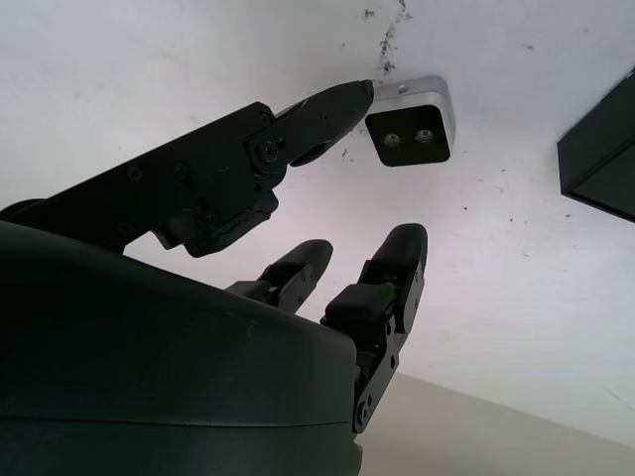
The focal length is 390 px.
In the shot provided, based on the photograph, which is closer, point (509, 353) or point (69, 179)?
point (69, 179)

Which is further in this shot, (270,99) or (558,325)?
(558,325)

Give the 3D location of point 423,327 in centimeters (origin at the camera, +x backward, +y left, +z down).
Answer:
(-49.0, -12.2, 11.1)

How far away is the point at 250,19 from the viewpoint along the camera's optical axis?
0.20 meters

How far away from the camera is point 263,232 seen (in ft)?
1.28

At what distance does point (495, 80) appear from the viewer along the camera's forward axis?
0.19 m

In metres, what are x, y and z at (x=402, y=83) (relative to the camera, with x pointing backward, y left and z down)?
(-0.202, -0.040, -0.081)

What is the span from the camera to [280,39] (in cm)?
20.5

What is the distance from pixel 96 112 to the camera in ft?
0.99

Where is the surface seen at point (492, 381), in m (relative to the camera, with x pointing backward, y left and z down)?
(-0.589, -0.254, 0.216)

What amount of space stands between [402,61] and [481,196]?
111mm

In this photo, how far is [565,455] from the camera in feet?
2.73

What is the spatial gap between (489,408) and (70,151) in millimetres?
763

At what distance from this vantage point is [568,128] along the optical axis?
19.8cm

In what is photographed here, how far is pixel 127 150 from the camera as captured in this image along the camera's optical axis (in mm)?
331

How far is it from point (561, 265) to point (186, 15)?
0.31m

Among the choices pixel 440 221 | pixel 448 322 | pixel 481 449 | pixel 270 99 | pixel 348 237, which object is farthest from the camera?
pixel 481 449

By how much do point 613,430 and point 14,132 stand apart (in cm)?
89.1

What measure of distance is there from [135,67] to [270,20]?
11.0 cm

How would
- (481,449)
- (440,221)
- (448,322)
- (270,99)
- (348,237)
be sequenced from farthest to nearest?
(481,449), (448,322), (348,237), (440,221), (270,99)

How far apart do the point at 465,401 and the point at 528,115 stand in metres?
0.66

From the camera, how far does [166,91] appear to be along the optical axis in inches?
10.32

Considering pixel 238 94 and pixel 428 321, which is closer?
pixel 238 94
